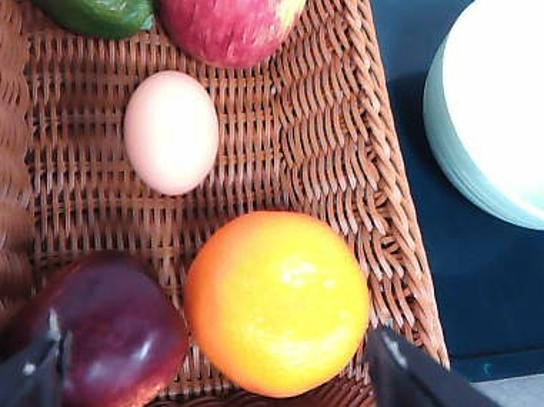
Query: The egg doesn't move. Which direction in the frame, up or down, does the orange seen at [274, 284] have to travel to reach it?
Result: up
Query: If the robot picked up the orange seen at [274, 284], would it need to carry it left or right to reach the egg?
Result: left
Query: Should the basket seen at [37, 189] be slid right or left to be centred horizontally, assuming the camera doesn't move?
Result: right
Query: The orange seen at [274, 284] won't move. To reach it, does the basket seen at [37, 189] go up or down in the image?
Result: down
Query: Does the egg come in narrower than 8.9 cm?
Result: yes
Query: Looking at the gripper camera image, is the orange seen at [274, 284] narrower than 10 cm?
Result: yes
